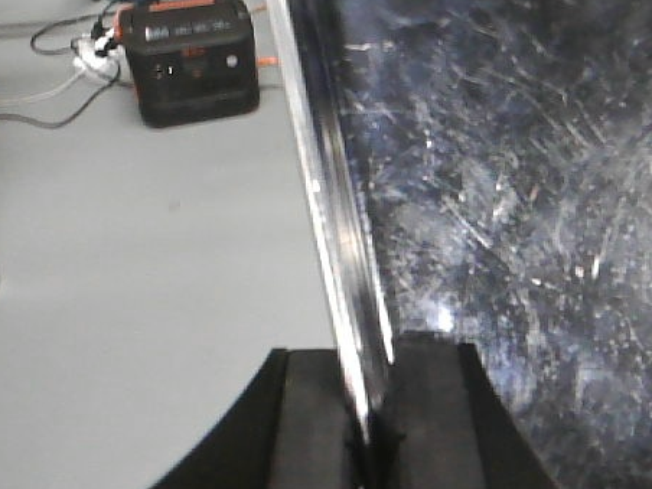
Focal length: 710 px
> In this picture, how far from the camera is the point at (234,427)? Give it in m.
0.095 metres.
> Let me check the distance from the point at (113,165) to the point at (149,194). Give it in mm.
153 millimetres.
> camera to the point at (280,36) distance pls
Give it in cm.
17.0 centimetres.
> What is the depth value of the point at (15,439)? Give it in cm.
134.3 centimetres.
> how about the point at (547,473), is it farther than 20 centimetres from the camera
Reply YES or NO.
NO.
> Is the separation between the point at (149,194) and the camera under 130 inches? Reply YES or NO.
YES.
